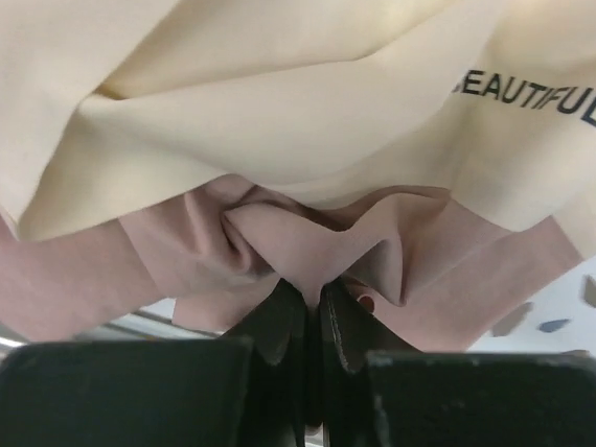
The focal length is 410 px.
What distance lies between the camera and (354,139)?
0.11 metres

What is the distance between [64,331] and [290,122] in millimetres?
120

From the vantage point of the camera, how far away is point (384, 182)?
0.12m

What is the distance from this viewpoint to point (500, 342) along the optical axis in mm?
168

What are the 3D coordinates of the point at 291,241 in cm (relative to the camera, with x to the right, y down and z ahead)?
(-0.2, 0.5, 11.9)

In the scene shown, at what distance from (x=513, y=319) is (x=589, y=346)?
0.04 metres

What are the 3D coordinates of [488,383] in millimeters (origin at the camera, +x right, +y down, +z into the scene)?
(15, 13, 31)

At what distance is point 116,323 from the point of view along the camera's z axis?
6.84 inches

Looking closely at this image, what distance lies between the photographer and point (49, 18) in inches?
3.80

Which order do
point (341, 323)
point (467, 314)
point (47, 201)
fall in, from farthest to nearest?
point (467, 314), point (47, 201), point (341, 323)

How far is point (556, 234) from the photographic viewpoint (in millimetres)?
133

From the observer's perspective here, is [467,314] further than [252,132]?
Yes

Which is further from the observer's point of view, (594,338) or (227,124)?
(594,338)

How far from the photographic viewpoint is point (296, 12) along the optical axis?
10.0cm

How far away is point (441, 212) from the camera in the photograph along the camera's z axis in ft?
0.40

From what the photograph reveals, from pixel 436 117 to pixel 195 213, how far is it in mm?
76

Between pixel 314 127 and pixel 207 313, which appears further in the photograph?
pixel 207 313

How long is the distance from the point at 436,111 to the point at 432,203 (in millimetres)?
30

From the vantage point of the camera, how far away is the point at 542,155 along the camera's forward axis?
10.4 cm

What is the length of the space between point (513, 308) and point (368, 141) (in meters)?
0.10

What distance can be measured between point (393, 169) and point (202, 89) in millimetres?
59

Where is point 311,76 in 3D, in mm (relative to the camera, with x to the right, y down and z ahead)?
(3, -37, 104)

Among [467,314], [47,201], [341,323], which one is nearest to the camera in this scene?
[341,323]
